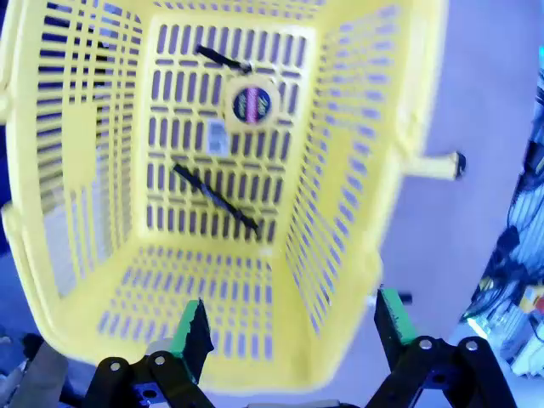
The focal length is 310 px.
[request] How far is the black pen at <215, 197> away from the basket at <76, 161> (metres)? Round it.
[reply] I'd say 0.16 metres.
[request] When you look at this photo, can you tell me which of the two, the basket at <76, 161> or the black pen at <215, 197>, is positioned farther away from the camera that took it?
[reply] I'd go with the black pen.
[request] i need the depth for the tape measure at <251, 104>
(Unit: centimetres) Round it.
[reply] The camera is 30 centimetres from the tape measure at <251, 104>.
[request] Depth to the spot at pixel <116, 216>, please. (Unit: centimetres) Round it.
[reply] Roughly 31 centimetres from the viewpoint.
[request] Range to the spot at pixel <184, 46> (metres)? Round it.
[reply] It's roughly 0.29 metres from the lens.
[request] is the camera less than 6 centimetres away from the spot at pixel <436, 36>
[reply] nope
